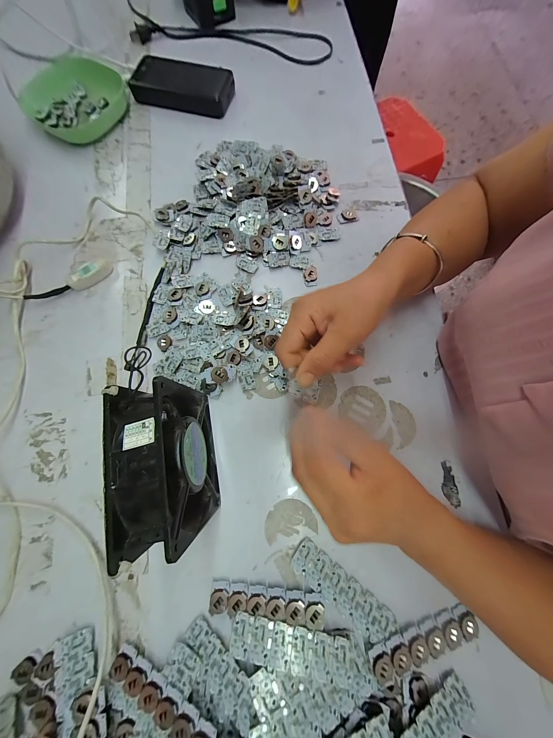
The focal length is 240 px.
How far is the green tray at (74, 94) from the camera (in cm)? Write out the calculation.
Opposite edges: (45, 131), (110, 66)
Actual size: about 14.6 cm
Size in pixels = sqrt((110 - 45)^2 + (131 - 66)^2) = 92 px
Depth = focal length * actual size / size in pixels = 240 * 14.6 / 92 = 38.1 cm
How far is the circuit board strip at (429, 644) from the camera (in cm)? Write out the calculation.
Opposite edges: (372, 671), (474, 616)
Actual size: about 10.5 cm
Size in pixels = sqrt((474 - 372)^2 + (671 - 616)^2) = 116 px
Depth = focal length * actual size / size in pixels = 240 * 10.5 / 116 = 21.7 cm
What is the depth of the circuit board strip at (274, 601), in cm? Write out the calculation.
Opposite edges: (210, 595), (325, 612)
Actual size: about 11.0 cm
Size in pixels = sqrt((325 - 210)^2 + (612 - 595)^2) = 116 px
Depth = focal length * actual size / size in pixels = 240 * 11.0 / 116 = 22.8 cm
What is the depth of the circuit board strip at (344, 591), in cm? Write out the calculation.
Opposite edges: (294, 550), (389, 636)
Actual size: about 12.3 cm
Size in pixels = sqrt((389 - 294)^2 + (636 - 550)^2) = 128 px
Depth = focal length * actual size / size in pixels = 240 * 12.3 / 128 = 23.1 cm
